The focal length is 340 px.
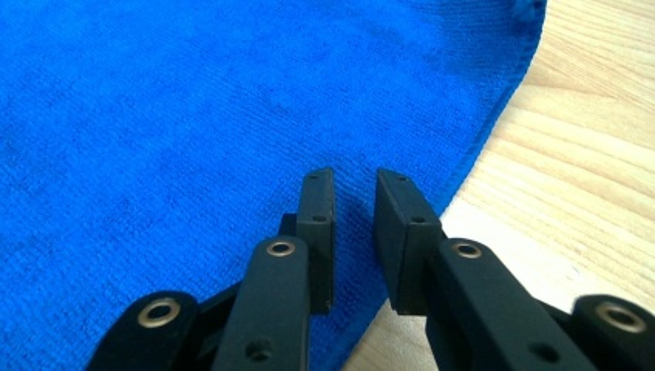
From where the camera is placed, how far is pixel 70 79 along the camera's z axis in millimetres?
152

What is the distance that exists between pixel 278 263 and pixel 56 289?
0.081 meters

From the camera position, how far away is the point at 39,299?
0.320ft

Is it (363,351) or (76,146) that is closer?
(363,351)

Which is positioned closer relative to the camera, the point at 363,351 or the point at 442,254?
the point at 442,254

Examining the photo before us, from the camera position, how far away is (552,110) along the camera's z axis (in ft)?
0.468

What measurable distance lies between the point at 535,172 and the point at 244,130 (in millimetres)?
114

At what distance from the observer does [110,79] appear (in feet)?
0.497

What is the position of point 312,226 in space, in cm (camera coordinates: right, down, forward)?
(-0.3, 0.9, 7.1)

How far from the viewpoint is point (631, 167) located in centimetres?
12.9

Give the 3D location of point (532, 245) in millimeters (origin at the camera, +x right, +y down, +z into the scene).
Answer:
(71, 21, 116)

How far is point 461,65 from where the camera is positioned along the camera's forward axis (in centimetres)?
15.0

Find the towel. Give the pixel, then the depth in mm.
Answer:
(192, 116), 138 mm

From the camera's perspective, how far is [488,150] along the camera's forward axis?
13.0 cm

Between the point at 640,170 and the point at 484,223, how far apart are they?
0.068 metres

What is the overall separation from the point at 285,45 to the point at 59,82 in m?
0.103

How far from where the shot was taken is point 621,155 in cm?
13.2

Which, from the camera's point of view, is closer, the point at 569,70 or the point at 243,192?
the point at 243,192
